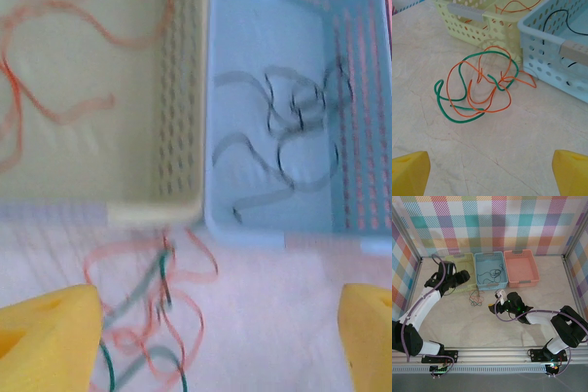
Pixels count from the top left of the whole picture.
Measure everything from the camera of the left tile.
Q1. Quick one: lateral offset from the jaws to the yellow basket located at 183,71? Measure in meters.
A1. 0.025 left

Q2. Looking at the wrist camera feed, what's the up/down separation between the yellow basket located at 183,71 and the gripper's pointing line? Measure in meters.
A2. 0.005 up

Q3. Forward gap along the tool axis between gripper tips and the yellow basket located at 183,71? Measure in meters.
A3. 0.224

